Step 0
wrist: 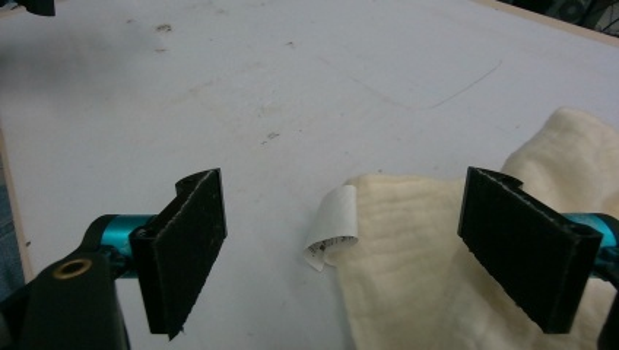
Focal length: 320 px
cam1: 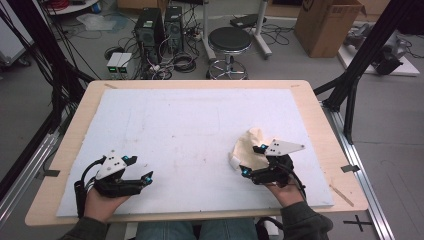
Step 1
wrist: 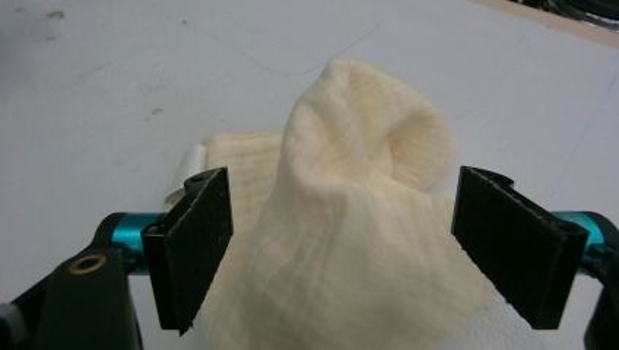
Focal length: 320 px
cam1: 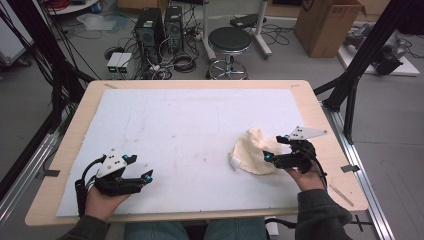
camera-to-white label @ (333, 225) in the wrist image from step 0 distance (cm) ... 16.2
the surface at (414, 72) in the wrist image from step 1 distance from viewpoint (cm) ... 27.4
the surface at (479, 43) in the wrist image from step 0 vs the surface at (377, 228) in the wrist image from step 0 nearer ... surface at (377, 228) in the wrist image from step 0
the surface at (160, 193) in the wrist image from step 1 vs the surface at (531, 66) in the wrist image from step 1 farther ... surface at (531, 66) in the wrist image from step 1
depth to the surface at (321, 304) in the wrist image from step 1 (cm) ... 11.0
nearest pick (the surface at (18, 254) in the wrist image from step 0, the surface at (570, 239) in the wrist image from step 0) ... surface at (570, 239) in the wrist image from step 0
